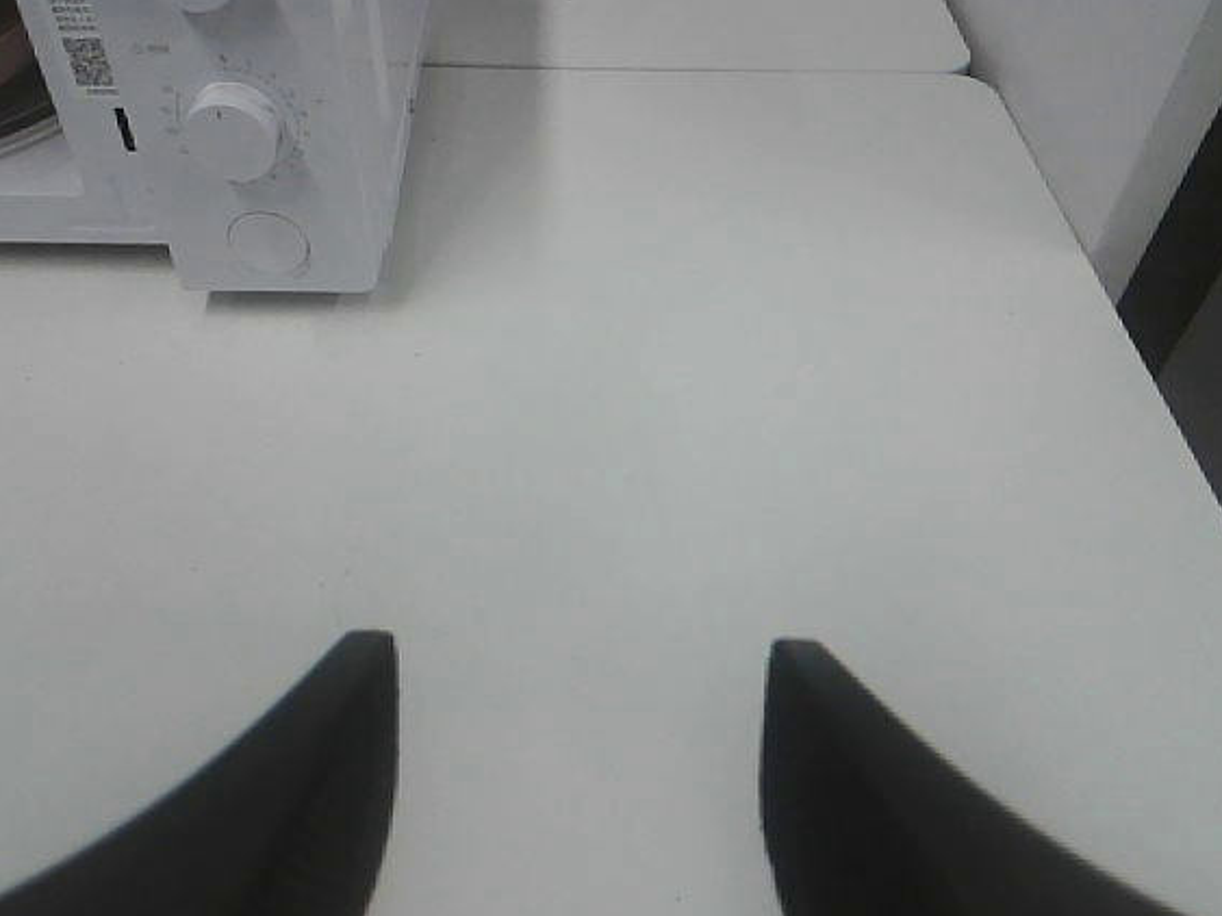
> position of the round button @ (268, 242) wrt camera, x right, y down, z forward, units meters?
[-0.142, -0.084, 0.483]
